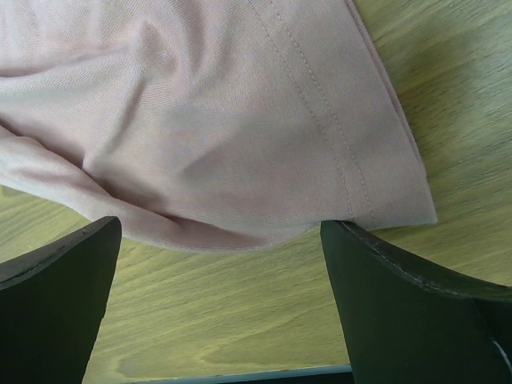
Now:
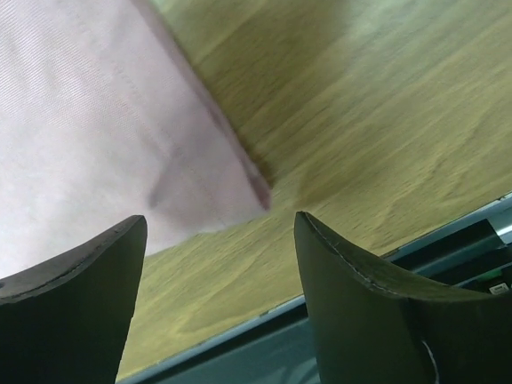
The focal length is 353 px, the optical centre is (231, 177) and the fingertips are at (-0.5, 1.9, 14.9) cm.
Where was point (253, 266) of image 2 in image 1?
[288, 324]
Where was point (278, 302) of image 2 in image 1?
[301, 365]
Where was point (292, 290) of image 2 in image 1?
[317, 358]
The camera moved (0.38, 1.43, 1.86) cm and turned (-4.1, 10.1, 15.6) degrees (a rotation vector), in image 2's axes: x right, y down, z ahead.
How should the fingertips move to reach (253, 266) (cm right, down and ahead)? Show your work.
Match in image 1: (288, 324)
Lens distortion: small, but the shift is too small to rely on once the turn is undone
Estimated depth ≈ 18.5 cm
Right of the camera = (x - centre x) * depth / focal length = (253 - 231) * 18.5 / 353 = 1.2 cm
Down from the camera = (y - centre y) * depth / focal length = (266 - 177) * 18.5 / 353 = 4.7 cm
From the fingertips = (right, down, depth) - fingertips = (1.2, 4.7, 18.5) - (-0.5, 1.9, 14.9) = (1.7, 2.8, 3.6) cm
Would the fingertips close on that exact spot? no
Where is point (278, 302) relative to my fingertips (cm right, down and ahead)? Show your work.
Match in image 1: (301, 365)
Lens distortion: small, but the shift is too small to rely on once the turn is undone
Estimated depth ≈ 20.2 cm
Right of the camera = (x - centre x) * depth / focal length = (278 - 231) * 20.2 / 353 = 2.7 cm
Down from the camera = (y - centre y) * depth / focal length = (302 - 177) * 20.2 / 353 = 7.2 cm
From the fingertips = (right, down, depth) - fingertips = (2.7, 7.2, 20.2) - (-0.5, 1.9, 14.9) = (3.2, 5.3, 5.3) cm
Would the fingertips close on that exact spot? no
